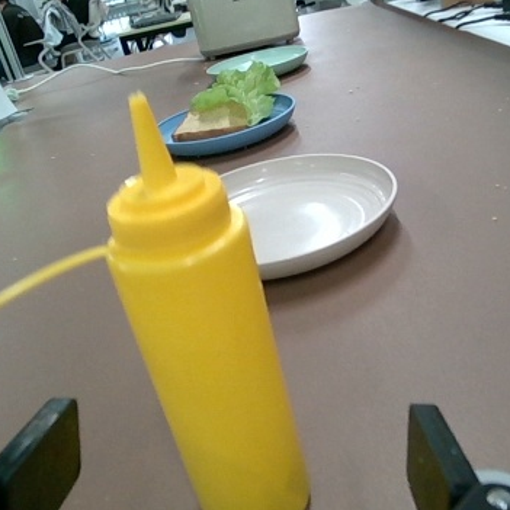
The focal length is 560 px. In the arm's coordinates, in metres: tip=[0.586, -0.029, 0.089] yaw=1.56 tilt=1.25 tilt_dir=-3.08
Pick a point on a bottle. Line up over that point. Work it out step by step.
Bottle: pixel (180, 247)
Going straight down, the gripper lands: below the image
Error right in the image ≈ -0.009 m
Error up in the image ≈ 0.023 m
Image right, in the arm's axes = (cos(yaw), sin(yaw)) = (cos(1.56), sin(1.56)) = (0.011, 1.000)
Image up, in the arm's axes = (-sin(yaw), cos(yaw)) = (-1.000, 0.011)
Move = error right × image right + error up × image up = -0.009 × (0.011, 1.000) + 0.023 × (-1.000, 0.011) = (-0.023, -0.009) m
Goal = tip + move = (0.586, -0.029) + (-0.023, -0.009) = (0.563, -0.038) m
Length of the move = √((-0.023)² + (-0.009)²) = 0.025 m
Lined up to begin with (within 0.02 m)? 0.025 ≥ 0.02, so no
